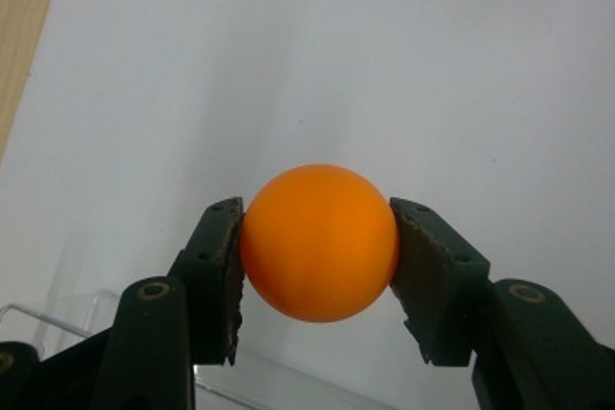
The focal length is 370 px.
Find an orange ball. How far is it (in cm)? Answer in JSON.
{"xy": [320, 241], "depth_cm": 7.5}
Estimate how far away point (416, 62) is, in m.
0.251
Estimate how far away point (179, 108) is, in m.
0.286
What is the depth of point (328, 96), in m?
0.262
